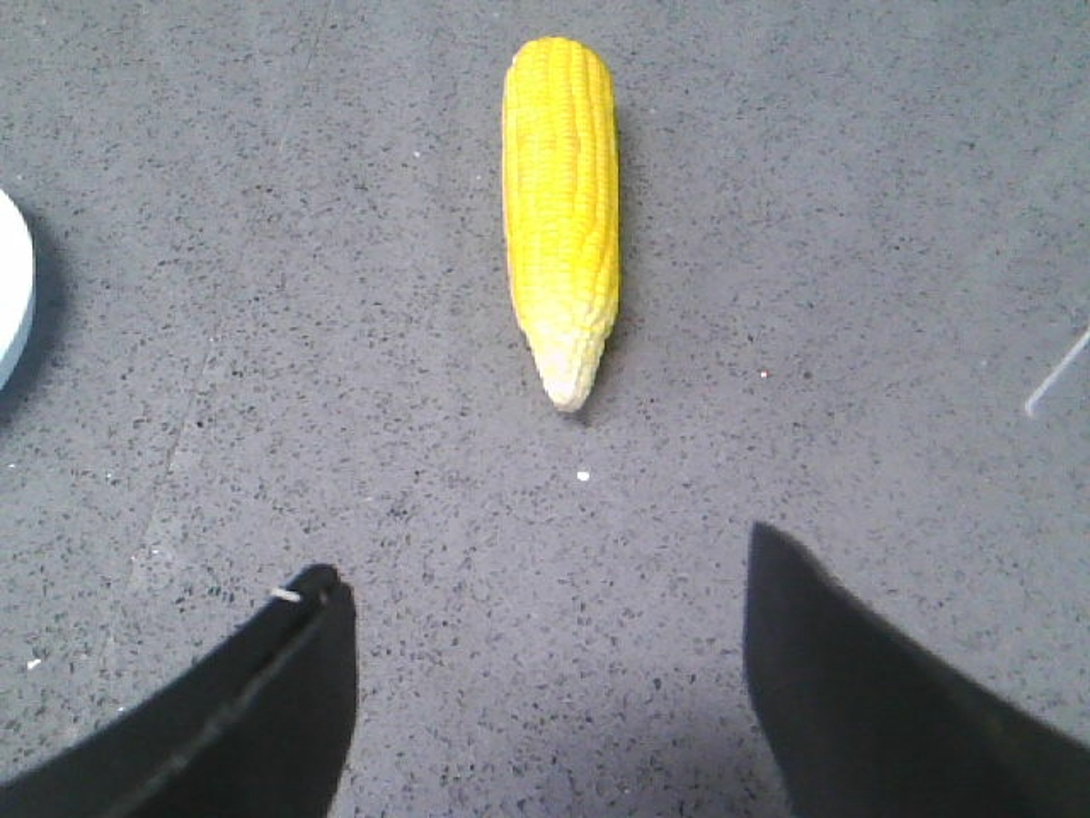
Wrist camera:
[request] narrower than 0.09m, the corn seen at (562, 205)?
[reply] yes
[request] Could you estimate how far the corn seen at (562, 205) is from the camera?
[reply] 32cm
